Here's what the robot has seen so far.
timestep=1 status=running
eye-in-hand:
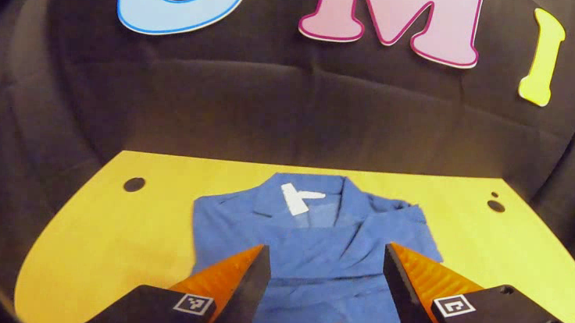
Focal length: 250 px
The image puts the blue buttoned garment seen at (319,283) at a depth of 298 mm.
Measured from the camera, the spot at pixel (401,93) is 422 mm away.
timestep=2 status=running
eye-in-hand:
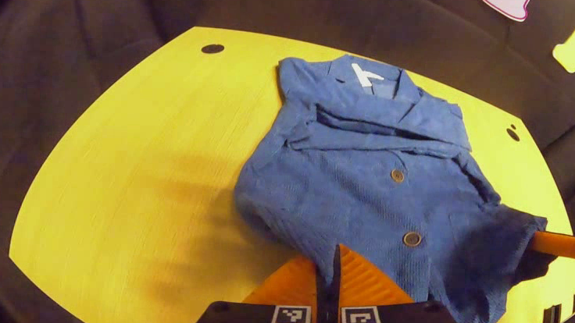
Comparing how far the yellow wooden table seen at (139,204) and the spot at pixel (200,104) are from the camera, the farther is the spot at pixel (200,104).
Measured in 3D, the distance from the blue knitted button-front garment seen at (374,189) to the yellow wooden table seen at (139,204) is 305 mm.
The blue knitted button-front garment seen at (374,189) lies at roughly 303 mm from the camera.
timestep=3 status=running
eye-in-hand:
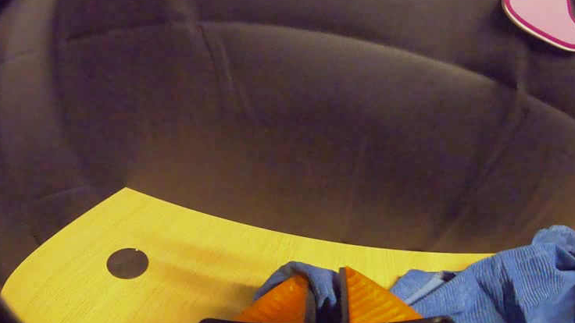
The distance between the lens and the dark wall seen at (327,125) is 208 mm.
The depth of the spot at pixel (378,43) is 159 mm.
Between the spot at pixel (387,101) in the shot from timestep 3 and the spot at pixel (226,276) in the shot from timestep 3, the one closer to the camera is the spot at pixel (387,101) in the shot from timestep 3.
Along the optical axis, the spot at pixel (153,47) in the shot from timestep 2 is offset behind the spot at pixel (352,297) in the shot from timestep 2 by 589 mm.
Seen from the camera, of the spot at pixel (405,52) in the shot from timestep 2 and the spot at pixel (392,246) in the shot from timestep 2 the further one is the spot at pixel (405,52) in the shot from timestep 2.
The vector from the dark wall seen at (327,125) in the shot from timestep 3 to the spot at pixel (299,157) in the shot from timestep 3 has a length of 45 mm.
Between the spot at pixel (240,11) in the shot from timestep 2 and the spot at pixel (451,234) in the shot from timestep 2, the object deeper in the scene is the spot at pixel (240,11) in the shot from timestep 2.
